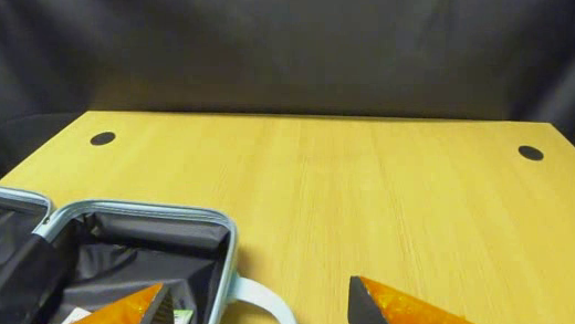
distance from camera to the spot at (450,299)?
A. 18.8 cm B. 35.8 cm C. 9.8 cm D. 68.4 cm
B
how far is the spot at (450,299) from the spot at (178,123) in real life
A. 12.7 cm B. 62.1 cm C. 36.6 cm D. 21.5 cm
B
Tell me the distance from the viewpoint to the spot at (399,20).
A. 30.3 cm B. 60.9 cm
B
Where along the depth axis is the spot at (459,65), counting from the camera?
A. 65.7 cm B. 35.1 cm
A
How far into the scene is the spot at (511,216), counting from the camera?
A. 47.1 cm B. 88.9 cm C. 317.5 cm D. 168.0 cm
A
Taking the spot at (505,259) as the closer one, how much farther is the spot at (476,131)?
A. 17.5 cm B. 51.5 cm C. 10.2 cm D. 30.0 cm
D
